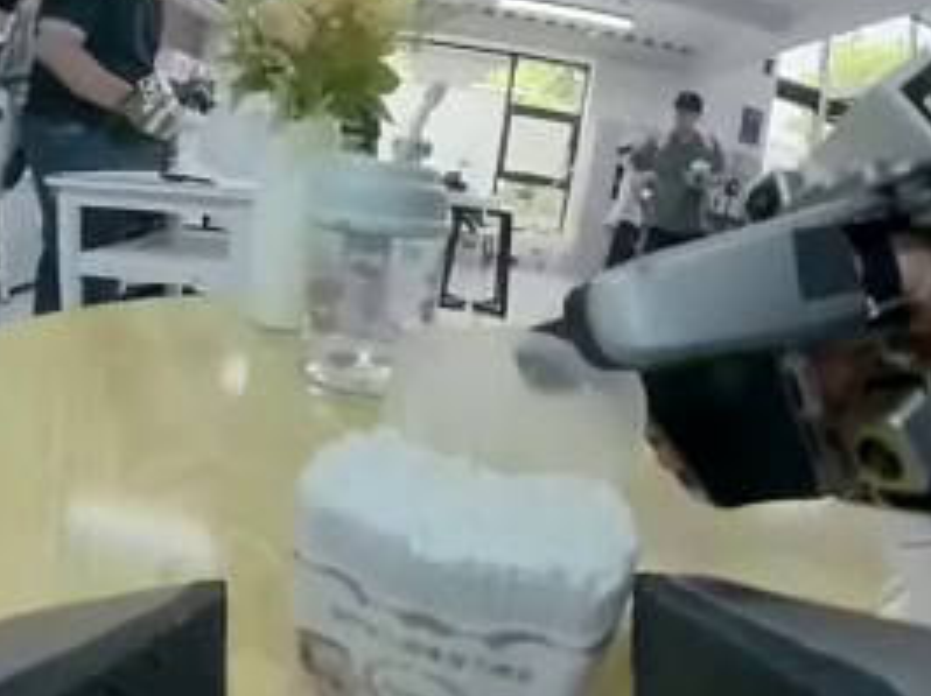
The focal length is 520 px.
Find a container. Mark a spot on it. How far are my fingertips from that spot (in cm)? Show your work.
Where the fingertips would meet: at (481, 570), depth ≈ 11.0 cm
Container: at (372, 211), depth ≈ 31.1 cm
Ahead = object depth − fingertip depth = 31.1 − 11.0 = 20.1 cm
Right of the fingertips ≈ -5.2 cm
Down from the fingertips ≈ -12.4 cm
Straight-line distance = √(ahead² + right² + down²) = √(20.1² + (-5.2)² + (-12.4)²) = 24.2 cm
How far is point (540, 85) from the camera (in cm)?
551.8
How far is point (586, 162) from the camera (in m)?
5.841
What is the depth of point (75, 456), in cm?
21.7
